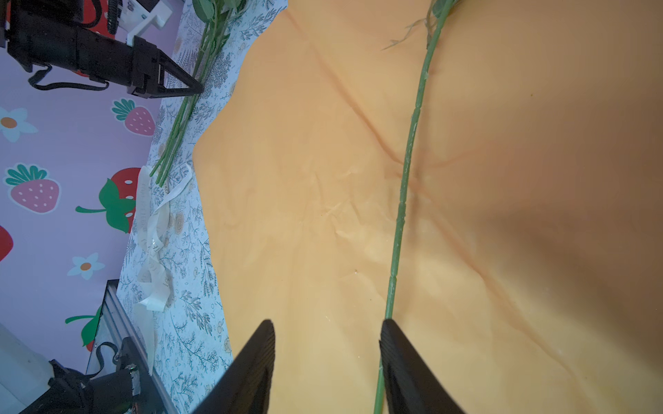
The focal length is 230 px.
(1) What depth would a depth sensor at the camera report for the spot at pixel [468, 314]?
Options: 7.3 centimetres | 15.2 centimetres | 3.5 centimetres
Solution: 15.2 centimetres
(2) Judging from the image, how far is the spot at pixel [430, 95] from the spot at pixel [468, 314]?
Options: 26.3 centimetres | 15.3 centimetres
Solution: 15.3 centimetres
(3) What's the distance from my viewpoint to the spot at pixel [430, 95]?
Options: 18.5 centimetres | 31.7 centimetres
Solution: 18.5 centimetres
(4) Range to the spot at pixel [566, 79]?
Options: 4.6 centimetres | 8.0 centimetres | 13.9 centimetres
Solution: 13.9 centimetres
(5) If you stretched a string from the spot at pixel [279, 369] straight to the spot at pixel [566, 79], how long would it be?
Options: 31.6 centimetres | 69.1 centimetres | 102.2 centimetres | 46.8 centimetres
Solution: 31.6 centimetres
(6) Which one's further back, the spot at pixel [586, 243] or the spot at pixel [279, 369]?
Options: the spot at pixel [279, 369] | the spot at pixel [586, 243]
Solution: the spot at pixel [279, 369]
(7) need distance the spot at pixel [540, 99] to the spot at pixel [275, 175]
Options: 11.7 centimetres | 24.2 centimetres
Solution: 24.2 centimetres
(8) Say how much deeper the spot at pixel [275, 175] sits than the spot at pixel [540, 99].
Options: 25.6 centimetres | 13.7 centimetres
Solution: 13.7 centimetres
